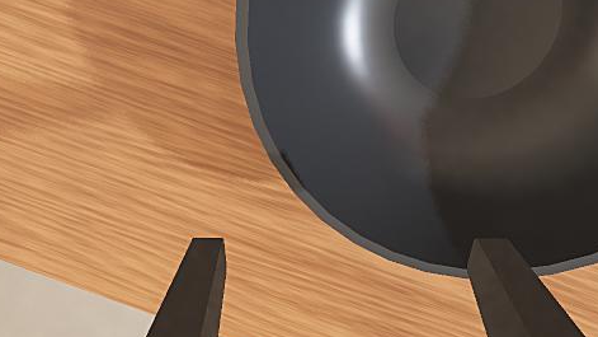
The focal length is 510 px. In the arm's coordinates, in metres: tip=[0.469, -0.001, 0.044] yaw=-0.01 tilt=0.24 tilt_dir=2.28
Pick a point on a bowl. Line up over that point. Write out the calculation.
Bowl: at (476, 64)
Where the gripper would land: (361, 143)
Error right in the picture ≈ 0.033 m
Error up in the picture ≈ 0.022 m
Picture right, in the arm's axes = (cos(yaw), sin(yaw)) = (cos(-0.01), sin(-0.01)) = (1.000, -0.010)
Picture up, in the arm's axes = (-sin(yaw), cos(yaw)) = (0.010, 1.000)
Move = error right · picture right + error up · picture up = 0.033 · (1.000, -0.010) + 0.022 · (0.010, 1.000) = (0.033, 0.022) m
Goal = tip + move = (0.469, -0.001) + (0.033, 0.022) = (0.502, 0.021) m
Length of the move = √(0.033² + 0.022²) = 0.040 m
Lined up before the move (within 0.02 m)? 0.040 ≥ 0.02, so no
